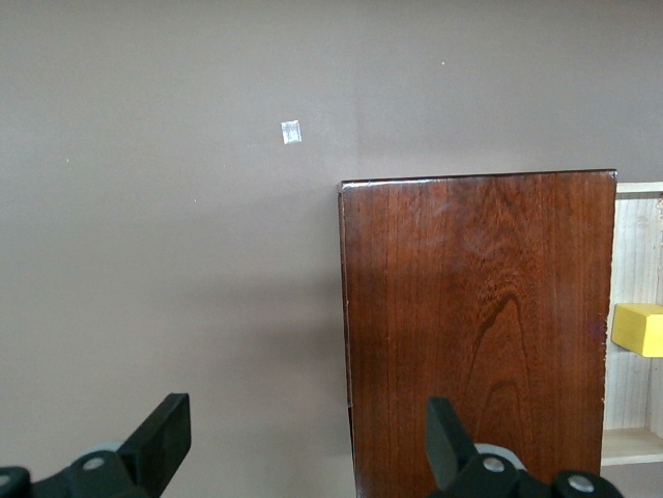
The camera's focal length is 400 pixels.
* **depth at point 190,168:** 55.6cm.
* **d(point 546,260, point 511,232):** 4.5cm.
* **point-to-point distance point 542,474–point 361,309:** 26.2cm.
